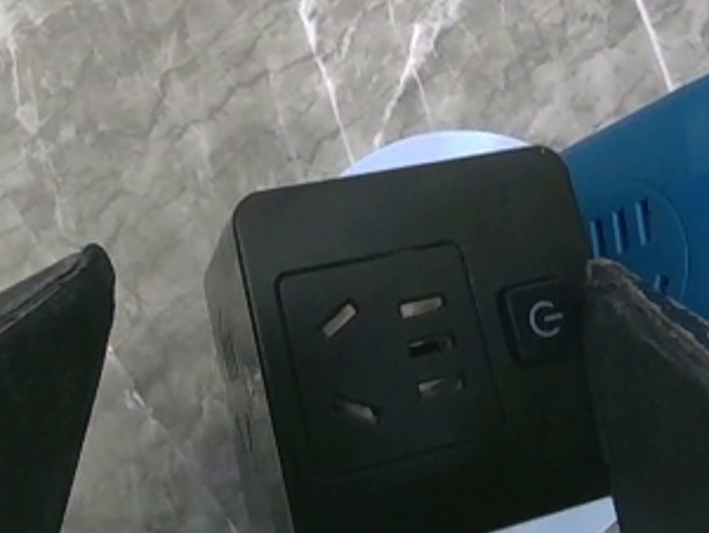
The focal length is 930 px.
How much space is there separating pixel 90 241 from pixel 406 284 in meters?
0.104

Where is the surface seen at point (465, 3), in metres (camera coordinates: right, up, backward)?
(0.032, 0.076, -0.261)

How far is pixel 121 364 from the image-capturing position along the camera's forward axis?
0.721 feet

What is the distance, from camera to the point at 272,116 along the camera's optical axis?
0.788 feet

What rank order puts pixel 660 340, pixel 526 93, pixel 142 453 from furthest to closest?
pixel 526 93 → pixel 142 453 → pixel 660 340

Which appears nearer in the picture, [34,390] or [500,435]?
[34,390]

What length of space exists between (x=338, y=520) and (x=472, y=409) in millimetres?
27

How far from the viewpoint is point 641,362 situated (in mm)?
117

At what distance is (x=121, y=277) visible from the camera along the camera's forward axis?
8.80 inches

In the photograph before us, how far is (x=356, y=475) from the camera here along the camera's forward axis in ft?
0.461

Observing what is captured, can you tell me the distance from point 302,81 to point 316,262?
0.110 m

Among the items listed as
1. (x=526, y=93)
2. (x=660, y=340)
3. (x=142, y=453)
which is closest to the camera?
(x=660, y=340)

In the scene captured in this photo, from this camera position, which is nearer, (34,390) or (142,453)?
(34,390)

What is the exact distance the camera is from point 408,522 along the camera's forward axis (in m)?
0.141

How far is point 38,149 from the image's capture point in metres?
0.224

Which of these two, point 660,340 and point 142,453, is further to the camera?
point 142,453

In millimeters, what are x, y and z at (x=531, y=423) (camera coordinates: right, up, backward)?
(28, -25, -149)

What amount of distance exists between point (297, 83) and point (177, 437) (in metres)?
0.095

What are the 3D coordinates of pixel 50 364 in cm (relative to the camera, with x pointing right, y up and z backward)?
(-4.0, -1.3, -12.6)

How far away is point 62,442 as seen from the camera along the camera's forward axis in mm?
132

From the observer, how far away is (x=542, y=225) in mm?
156

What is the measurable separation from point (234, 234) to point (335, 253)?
0.016 meters

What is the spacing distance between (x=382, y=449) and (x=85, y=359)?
0.046 m
